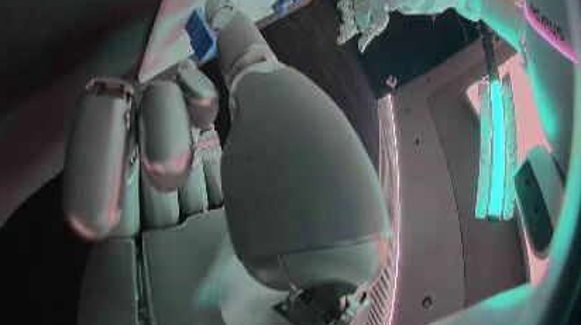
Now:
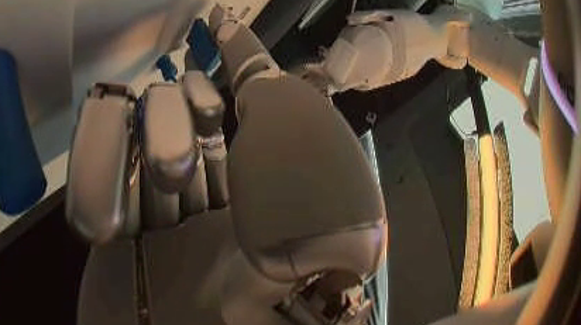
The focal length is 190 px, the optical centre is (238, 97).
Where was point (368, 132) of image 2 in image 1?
[388, 96]
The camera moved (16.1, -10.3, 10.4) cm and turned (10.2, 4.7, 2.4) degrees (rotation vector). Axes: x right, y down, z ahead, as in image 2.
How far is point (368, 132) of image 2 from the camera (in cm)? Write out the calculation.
In image 1: (388, 96)
Lens distortion: too large to triangulate
Depth by eye ≈ 252.9 cm
